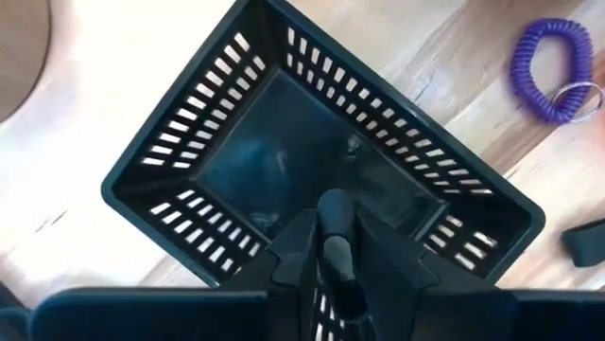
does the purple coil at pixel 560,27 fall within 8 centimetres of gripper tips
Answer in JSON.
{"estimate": false}

